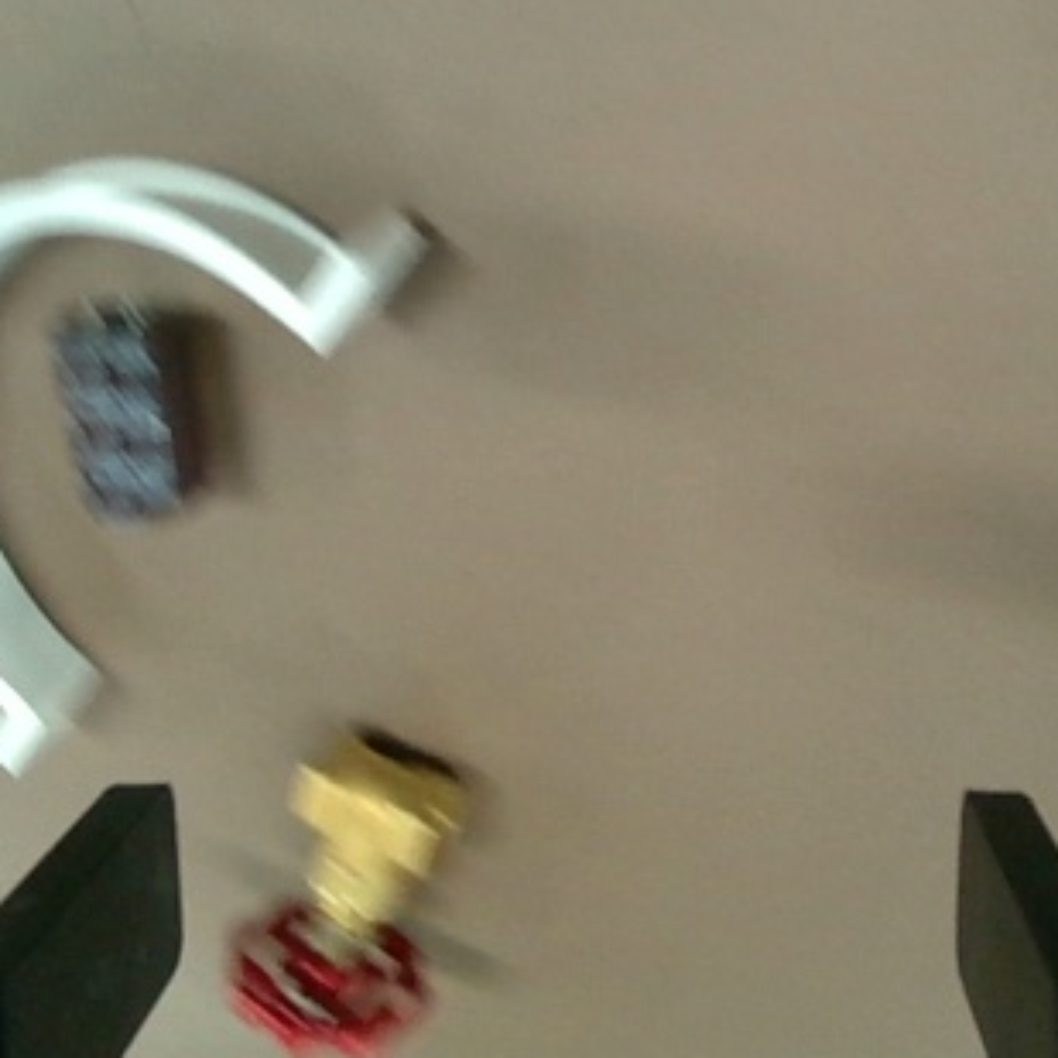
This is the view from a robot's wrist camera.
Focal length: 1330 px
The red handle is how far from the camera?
339 mm
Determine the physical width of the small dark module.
29 mm
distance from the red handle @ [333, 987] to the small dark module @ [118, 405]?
160 mm
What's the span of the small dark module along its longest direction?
49 mm
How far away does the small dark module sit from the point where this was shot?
302 mm
